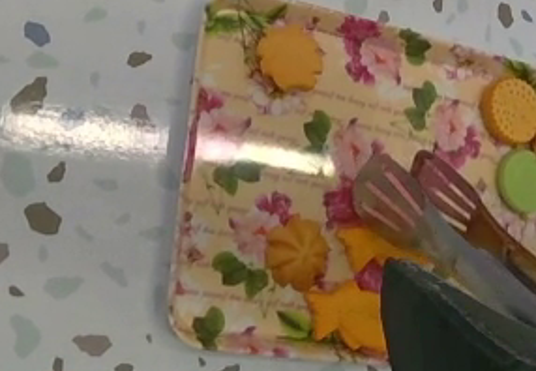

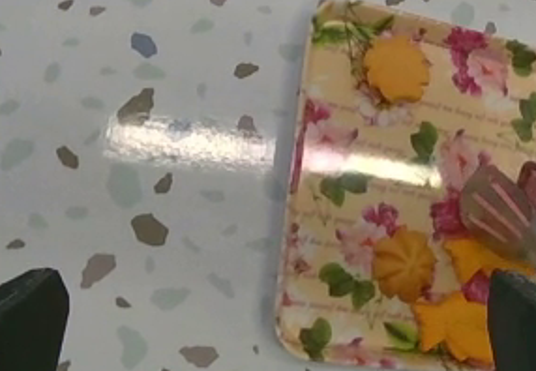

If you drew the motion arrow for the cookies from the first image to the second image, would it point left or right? Right
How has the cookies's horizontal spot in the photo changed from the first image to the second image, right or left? Right
